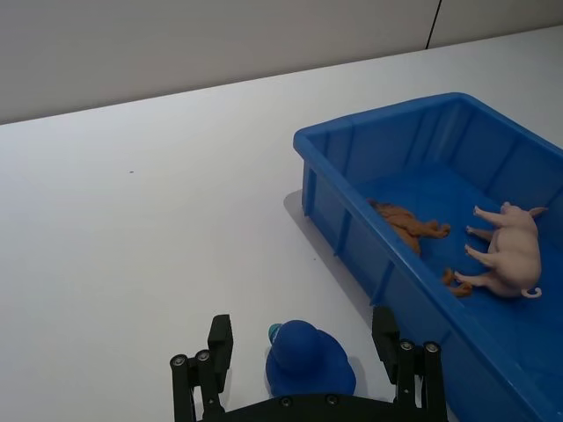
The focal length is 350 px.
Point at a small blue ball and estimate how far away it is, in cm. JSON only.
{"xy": [308, 360], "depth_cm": 16.7}
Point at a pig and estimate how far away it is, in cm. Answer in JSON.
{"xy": [510, 251], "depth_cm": 23.2}
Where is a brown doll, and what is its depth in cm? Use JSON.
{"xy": [405, 224], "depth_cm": 23.5}
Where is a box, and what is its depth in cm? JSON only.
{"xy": [378, 119], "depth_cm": 27.1}
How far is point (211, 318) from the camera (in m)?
0.225
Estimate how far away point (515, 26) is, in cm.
63.6
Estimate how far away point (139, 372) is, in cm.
19.9
